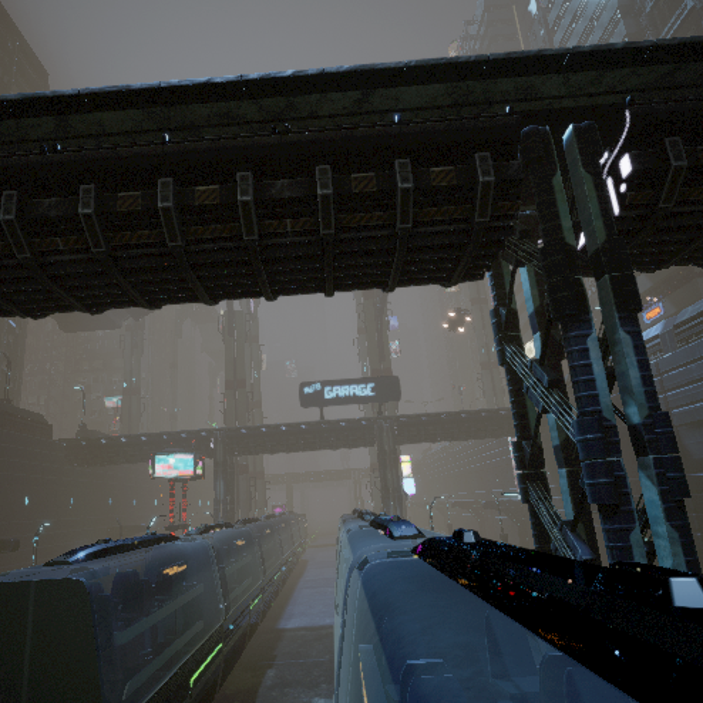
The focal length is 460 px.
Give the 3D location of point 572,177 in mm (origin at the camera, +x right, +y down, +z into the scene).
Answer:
(3976, -3111, 8920)

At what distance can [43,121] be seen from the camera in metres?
7.55

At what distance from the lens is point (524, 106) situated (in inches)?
336

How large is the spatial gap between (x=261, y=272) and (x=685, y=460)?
24.7m

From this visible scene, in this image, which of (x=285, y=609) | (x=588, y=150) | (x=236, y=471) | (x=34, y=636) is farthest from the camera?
(x=236, y=471)

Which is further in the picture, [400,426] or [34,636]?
[400,426]

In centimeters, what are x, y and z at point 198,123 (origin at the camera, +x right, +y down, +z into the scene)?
(-264, -386, 799)

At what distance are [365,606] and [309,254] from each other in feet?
20.1

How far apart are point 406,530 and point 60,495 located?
36.5 metres

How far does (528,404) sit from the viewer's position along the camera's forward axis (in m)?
9.90

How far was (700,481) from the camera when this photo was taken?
73.6 ft

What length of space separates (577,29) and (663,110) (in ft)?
172

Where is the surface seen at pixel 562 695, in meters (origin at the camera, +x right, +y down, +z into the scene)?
(1.79, 2.92, 3.74)

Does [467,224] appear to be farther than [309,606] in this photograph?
No

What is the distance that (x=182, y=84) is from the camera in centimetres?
720

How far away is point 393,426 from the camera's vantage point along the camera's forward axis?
37.1 m

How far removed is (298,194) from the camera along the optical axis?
792 centimetres

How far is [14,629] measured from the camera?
7065mm

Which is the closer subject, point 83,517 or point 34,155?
point 34,155

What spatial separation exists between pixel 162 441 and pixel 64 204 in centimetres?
3120

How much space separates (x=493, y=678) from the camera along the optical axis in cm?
492

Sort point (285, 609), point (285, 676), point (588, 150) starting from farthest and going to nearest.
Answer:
point (285, 609) > point (285, 676) > point (588, 150)

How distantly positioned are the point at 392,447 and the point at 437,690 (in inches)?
1324
